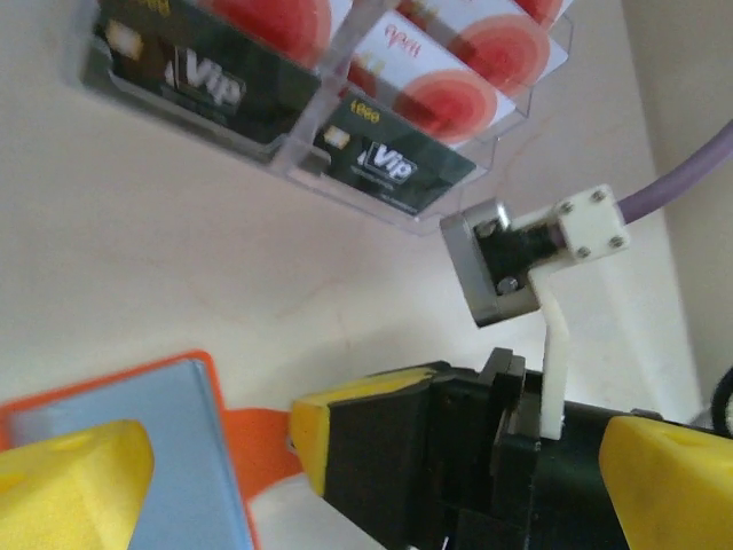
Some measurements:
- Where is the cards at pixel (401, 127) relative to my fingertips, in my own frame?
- Right by 0.014 m, up by 0.041 m and forward by 0.161 m
